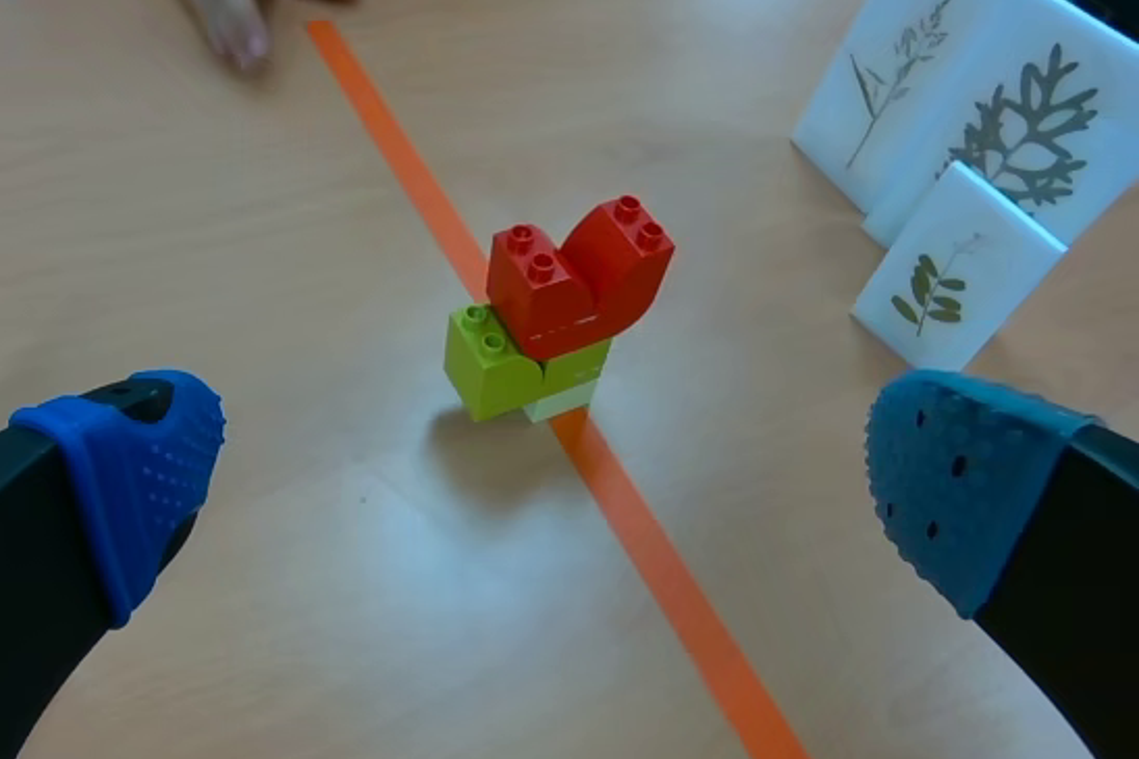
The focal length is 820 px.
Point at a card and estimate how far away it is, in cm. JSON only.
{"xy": [969, 254], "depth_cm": 37.5}
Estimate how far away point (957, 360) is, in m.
0.402
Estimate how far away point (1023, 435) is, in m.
0.081
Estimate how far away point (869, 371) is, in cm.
41.5
